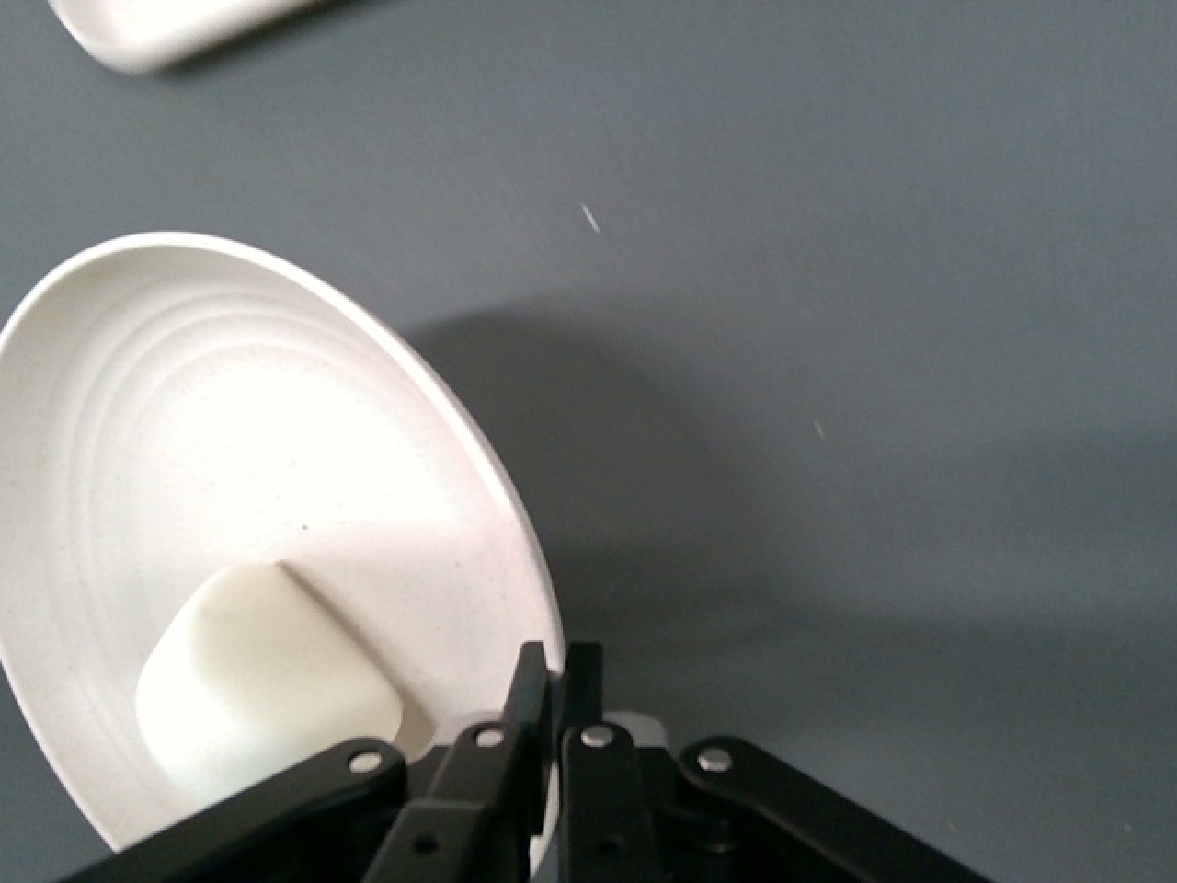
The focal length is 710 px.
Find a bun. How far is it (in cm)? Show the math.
Pixel: (258, 690)
Edge pixels: (136, 715), (355, 639)
Span in the image = sqrt((355 - 136)**2 + (715 - 639)**2) = 232 px
True span ~ 6.4 cm
Depth = focal length * true span / span in the image = 710 * 6.4 / 232 = 19.6 cm
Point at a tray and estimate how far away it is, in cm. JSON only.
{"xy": [166, 28], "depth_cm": 25.9}
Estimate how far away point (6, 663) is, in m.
0.202
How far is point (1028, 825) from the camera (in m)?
0.228
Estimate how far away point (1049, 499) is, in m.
0.212
